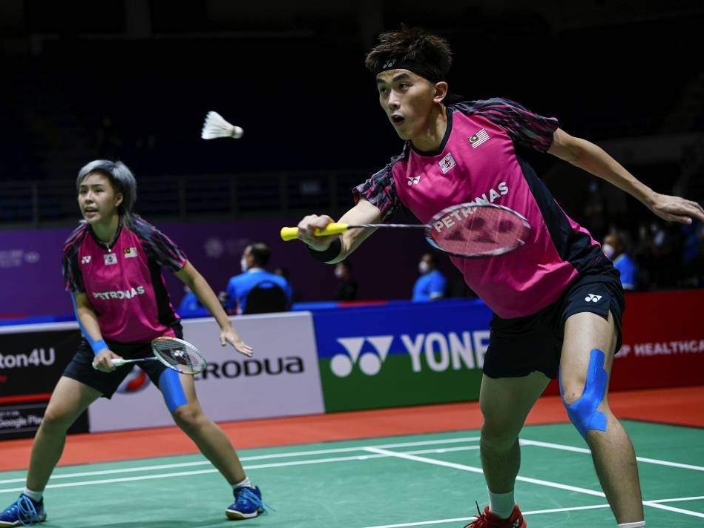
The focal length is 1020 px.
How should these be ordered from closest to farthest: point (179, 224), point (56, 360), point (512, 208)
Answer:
point (512, 208)
point (56, 360)
point (179, 224)

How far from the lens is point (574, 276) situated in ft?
11.9

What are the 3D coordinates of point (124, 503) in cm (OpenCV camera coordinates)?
(-129, 136, 583)

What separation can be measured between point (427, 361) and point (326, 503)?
4.61 meters

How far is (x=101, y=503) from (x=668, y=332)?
6752 mm

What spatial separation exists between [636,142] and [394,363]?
11847 millimetres

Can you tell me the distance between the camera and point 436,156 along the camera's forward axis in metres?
3.66

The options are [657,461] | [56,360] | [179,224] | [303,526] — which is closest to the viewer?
[303,526]

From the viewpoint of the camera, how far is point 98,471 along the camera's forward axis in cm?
708

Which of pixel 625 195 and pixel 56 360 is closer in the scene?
pixel 56 360

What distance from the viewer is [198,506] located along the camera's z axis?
565 cm

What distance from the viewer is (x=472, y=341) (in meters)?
10.1

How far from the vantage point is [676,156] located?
782 inches

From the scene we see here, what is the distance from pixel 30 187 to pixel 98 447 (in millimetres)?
11732

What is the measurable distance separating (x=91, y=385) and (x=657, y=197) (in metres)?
3.08

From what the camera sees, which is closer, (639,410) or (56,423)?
(56,423)

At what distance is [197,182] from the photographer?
65.8 ft

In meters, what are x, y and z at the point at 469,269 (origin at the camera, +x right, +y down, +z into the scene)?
(0.42, 0.02, 3.67)

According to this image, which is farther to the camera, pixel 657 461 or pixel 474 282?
pixel 657 461

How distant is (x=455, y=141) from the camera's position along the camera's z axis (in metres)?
3.64

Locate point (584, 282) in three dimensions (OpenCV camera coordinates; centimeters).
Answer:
(82, 7, 360)

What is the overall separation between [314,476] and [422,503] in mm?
1212

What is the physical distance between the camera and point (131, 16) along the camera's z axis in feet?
72.1
